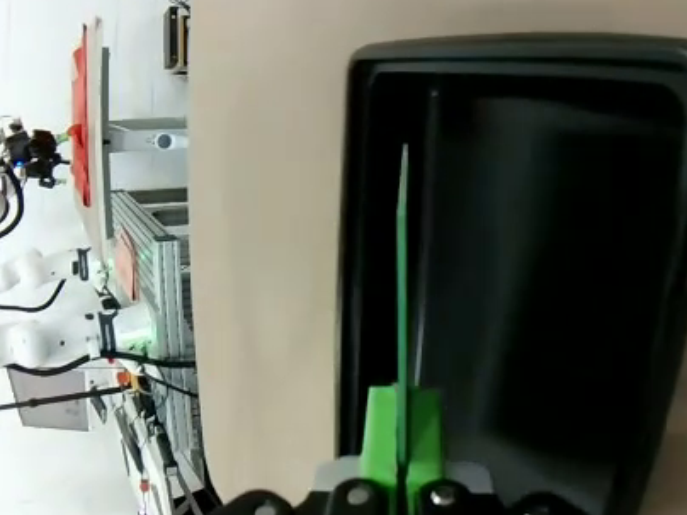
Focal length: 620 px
Work out how far point (257, 344) is from the camera's viewpoint. I need it in mm. Roughly is fine. Say it as you would aloud. Answer: Four hundred eighteen millimetres
What's the depth to point (295, 250) in mm? Roughly is fine. Say it as you would aloud. Answer: Three hundred forty millimetres
Tell me the distance from the viewpoint to point (682, 45). I need it in mm. Roughly is fine. Say it as you would aloud. Answer: Ninety-eight millimetres
How far into the scene is point (24, 476), counting from the camera in mm? Roughly is fine. Say it as you would aloud. Answer: Two thousand six hundred seventy-six millimetres
Which sits in front relative to the camera, point (34, 452) or point (349, 87)? Answer: Point (349, 87)
